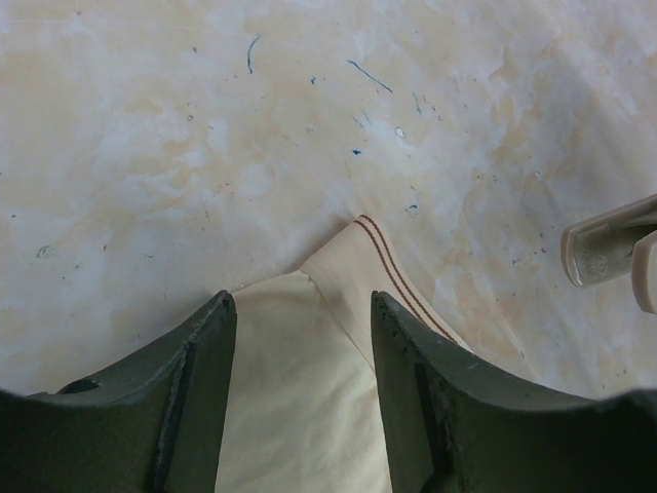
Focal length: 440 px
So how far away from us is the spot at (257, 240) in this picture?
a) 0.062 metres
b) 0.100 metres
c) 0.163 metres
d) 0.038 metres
c) 0.163 metres
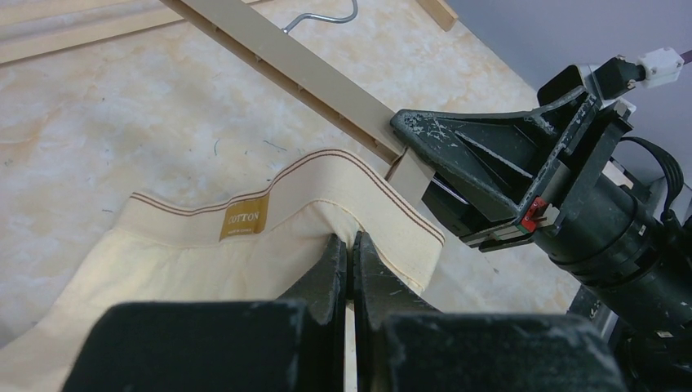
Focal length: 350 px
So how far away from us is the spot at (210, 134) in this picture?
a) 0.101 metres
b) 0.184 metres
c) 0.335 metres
c) 0.335 metres
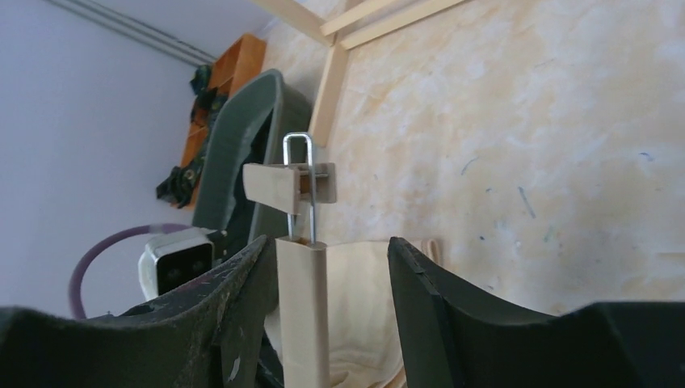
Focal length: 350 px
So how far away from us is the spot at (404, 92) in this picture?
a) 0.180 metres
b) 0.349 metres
b) 0.349 metres
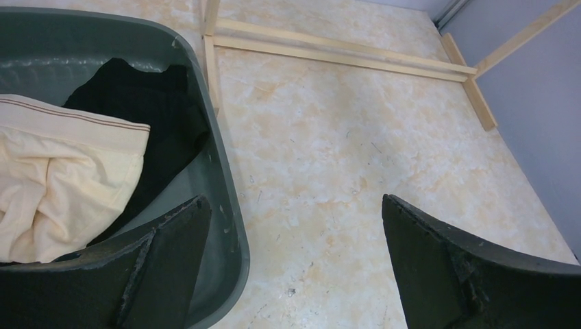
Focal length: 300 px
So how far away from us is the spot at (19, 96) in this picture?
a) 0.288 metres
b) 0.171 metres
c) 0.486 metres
a) 0.288 metres
